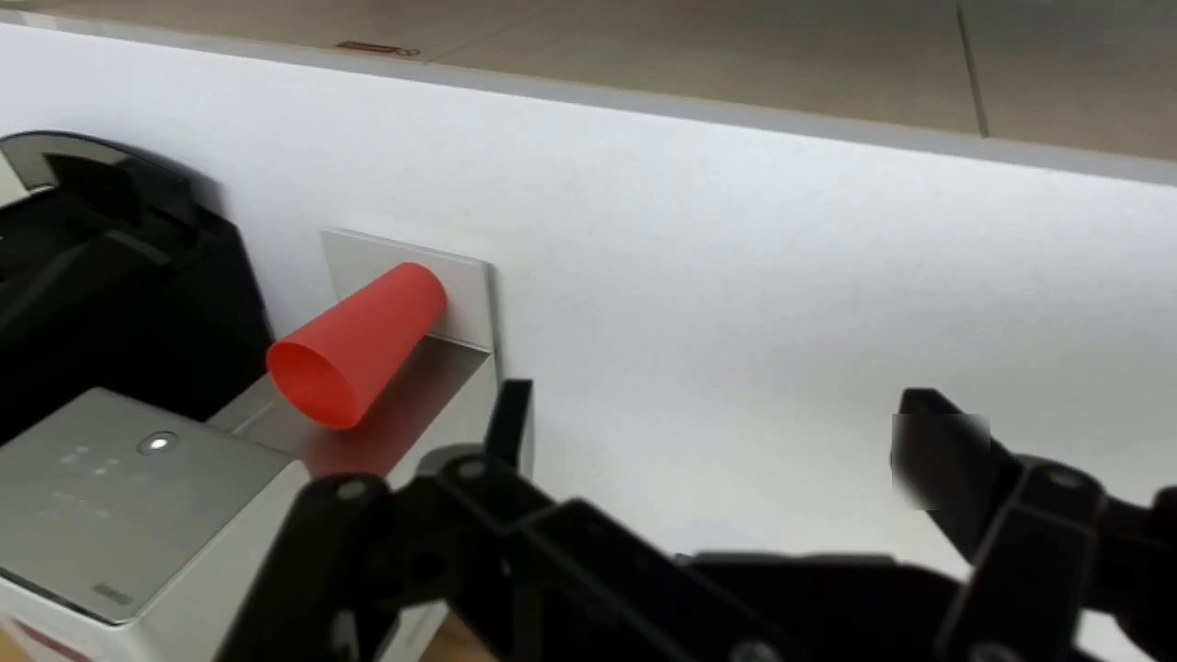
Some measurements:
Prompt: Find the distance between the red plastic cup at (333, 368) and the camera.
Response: I'd estimate 538 mm.

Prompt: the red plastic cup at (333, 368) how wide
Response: roughly 77 mm

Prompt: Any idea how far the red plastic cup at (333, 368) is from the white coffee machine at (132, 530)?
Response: Roughly 187 mm.

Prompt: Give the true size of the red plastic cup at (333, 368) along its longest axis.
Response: Somewhere around 160 mm.

